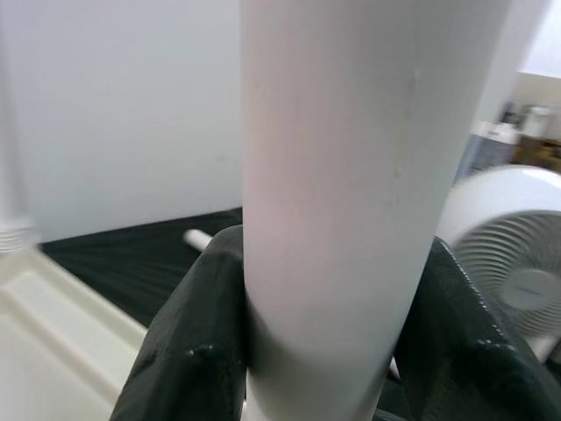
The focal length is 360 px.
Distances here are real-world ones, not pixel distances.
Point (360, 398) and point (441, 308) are 2.6 cm apart.
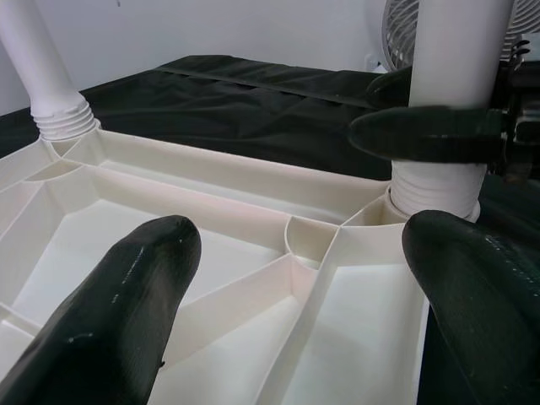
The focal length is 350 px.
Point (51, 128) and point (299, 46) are 69.8 cm apart.
